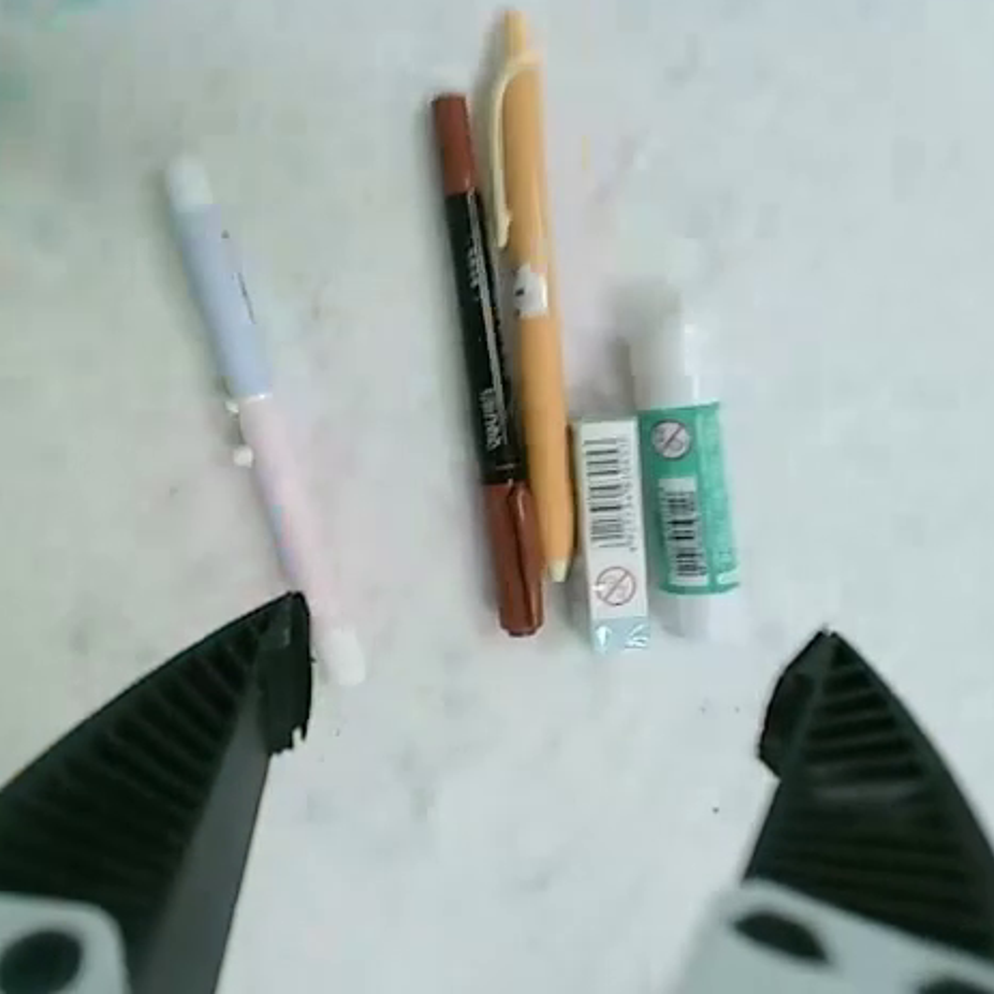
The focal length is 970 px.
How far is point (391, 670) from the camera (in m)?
0.26
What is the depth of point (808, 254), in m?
0.26
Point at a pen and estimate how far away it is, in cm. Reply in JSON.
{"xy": [509, 516], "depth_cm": 24.9}
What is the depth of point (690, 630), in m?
0.26
